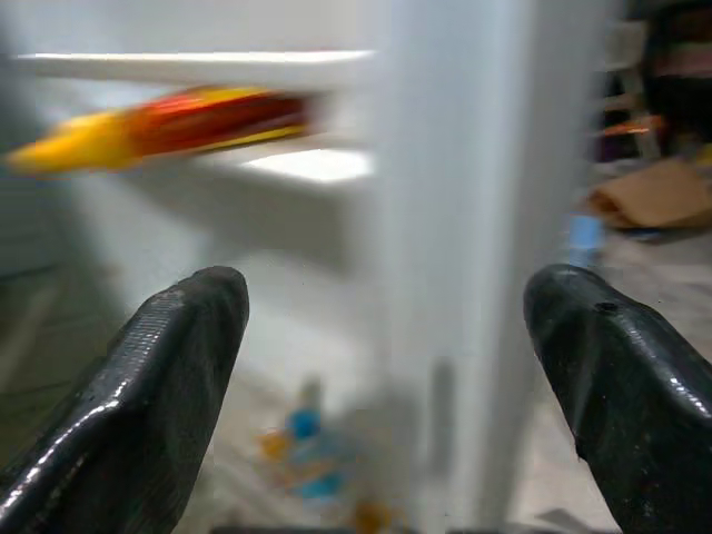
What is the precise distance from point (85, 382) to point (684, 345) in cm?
8.5

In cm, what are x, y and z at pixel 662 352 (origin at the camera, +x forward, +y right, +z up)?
(6.5, 4.4, -1.3)

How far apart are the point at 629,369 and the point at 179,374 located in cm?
6.8

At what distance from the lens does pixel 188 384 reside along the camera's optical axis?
70 mm

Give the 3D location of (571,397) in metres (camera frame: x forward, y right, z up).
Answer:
(0.082, 0.040, -0.025)

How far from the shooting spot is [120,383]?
2.32 inches

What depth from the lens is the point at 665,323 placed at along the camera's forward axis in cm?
7.2

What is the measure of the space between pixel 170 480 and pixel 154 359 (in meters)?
0.018

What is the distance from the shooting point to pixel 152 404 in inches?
2.40

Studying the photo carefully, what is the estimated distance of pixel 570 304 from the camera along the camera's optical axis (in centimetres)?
8.4

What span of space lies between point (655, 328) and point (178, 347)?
73 millimetres

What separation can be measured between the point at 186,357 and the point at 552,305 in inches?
2.68

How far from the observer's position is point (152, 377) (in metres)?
0.063

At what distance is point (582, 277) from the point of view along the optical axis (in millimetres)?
91

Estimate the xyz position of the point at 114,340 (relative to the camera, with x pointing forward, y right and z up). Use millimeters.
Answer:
(68, -36, -12)

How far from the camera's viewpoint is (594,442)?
0.075 meters

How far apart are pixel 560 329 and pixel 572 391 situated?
0.011 m

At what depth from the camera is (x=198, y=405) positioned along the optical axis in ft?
0.240
